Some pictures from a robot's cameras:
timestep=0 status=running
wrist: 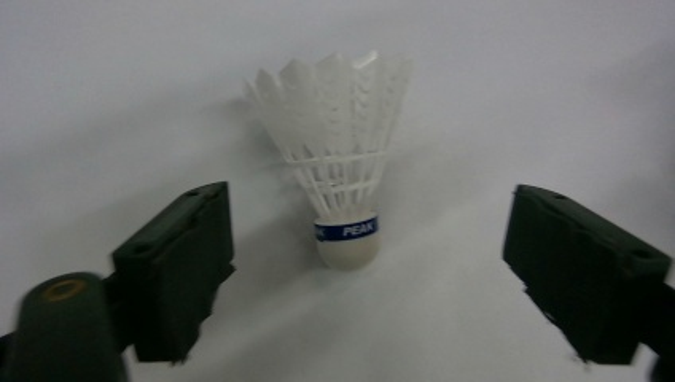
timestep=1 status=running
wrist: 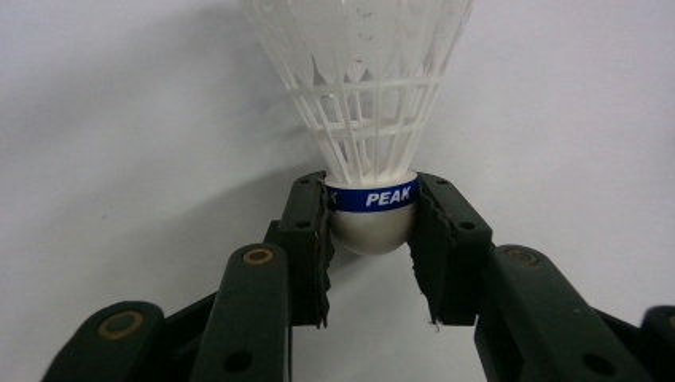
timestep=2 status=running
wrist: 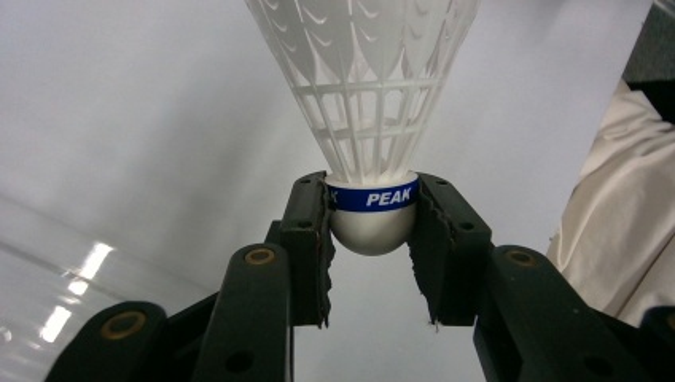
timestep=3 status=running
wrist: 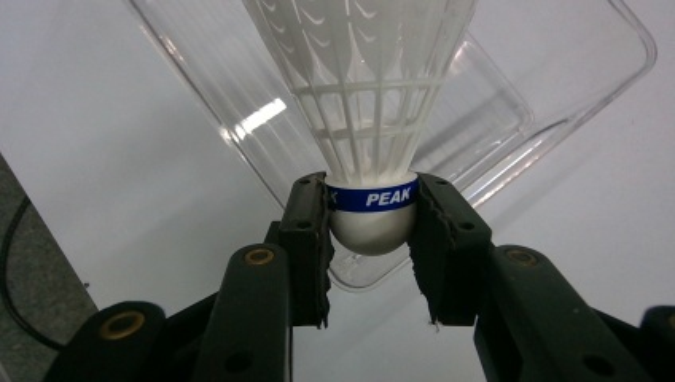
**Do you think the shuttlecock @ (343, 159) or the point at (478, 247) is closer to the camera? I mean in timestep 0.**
shuttlecock @ (343, 159)

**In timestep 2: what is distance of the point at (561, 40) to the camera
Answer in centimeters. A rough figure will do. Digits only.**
28

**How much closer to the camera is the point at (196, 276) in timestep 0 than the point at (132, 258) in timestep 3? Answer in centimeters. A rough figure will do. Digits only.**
10

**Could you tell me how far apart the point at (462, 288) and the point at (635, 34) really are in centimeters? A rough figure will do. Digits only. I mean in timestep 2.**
35

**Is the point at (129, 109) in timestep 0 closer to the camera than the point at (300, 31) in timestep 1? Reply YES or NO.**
NO

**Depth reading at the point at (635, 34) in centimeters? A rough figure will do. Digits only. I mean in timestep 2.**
29

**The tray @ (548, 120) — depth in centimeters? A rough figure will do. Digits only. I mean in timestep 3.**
21

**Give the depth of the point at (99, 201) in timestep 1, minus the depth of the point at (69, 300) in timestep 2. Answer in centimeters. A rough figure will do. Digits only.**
-11

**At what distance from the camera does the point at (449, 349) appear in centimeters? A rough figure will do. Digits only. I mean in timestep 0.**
16

